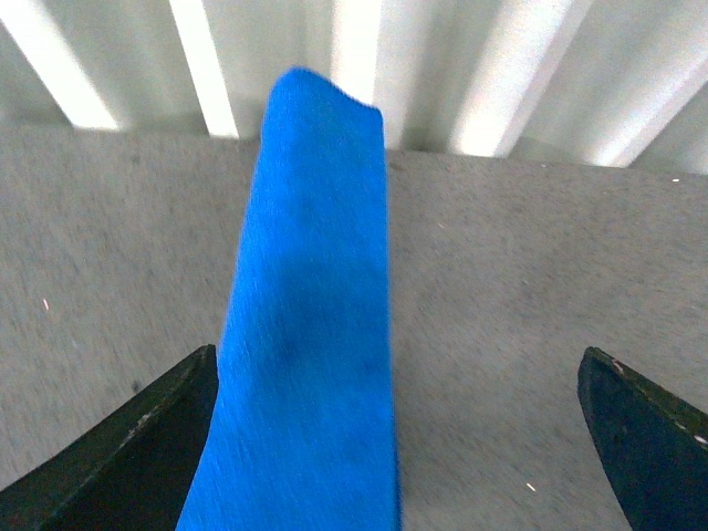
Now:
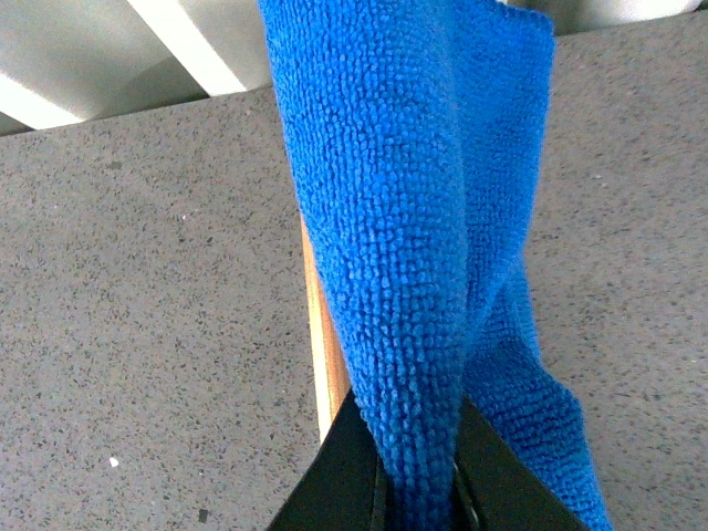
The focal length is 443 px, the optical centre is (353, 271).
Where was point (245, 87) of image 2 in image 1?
[238, 136]
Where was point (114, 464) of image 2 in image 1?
[74, 344]
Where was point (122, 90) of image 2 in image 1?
[150, 119]
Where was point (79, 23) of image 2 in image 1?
[145, 72]
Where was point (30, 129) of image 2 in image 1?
[75, 124]
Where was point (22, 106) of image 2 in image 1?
[84, 108]
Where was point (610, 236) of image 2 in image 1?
[441, 256]
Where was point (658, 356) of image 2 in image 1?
[458, 323]
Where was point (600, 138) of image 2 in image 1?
[443, 206]
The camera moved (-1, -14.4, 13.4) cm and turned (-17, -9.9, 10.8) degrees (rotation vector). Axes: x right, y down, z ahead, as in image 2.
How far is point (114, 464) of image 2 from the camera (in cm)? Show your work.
Same point in image 1: (74, 344)
Lens distortion: small
Corrected for the turn = (74, 344) rotated by (17, 9.9, -10.8) degrees = (180, 251)
Parallax in y = 251 - 464 = -213 px
Pixels from centre = 251 - 271 = -20 px
Depth = (focal length * move down - pixels from centre * move ahead) / parallax = (443 * (-14.4) - (-20) * 13.4) / (-213) = (-6379.2 - (-268)) / (-213) = -6111.2 / (-213) = 28.7 cm
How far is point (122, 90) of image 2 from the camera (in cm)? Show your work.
Same point in image 1: (150, 119)
Lens distortion: small
Corrected for the turn = (150, 119) rotated by (17, 9.9, -10.8) degrees = (176, 9)
Parallax in y = 9 - 90 = -81 px
Pixels from centre = 9 - 271 = -262 px
Depth = (focal length * move down - pixels from centre * move ahead) / parallax = (443 * (-14.4) - (-262) * 13.4) / (-81) = (-6379.2 - (-3510.8)) / (-81) = -2868.4 / (-81) = 35.4 cm
